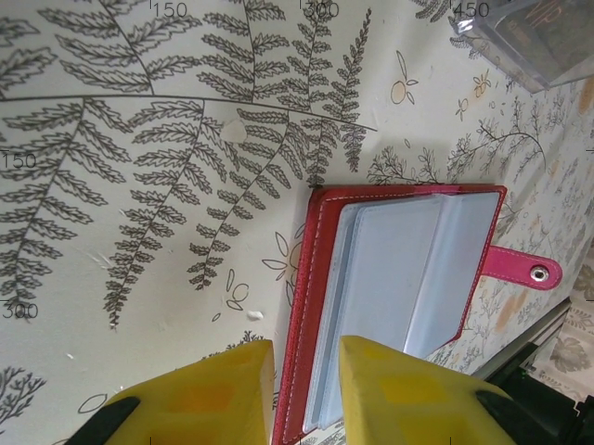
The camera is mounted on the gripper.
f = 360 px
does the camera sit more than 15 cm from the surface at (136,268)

no

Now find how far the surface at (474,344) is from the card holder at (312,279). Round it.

25 cm

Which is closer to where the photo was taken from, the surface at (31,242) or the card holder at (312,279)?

the surface at (31,242)

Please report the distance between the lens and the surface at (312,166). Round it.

11 cm

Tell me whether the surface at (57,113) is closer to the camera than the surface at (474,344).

yes

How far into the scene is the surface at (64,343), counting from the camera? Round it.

8 cm

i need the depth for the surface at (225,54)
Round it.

8 cm

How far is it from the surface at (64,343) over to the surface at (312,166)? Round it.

8 cm

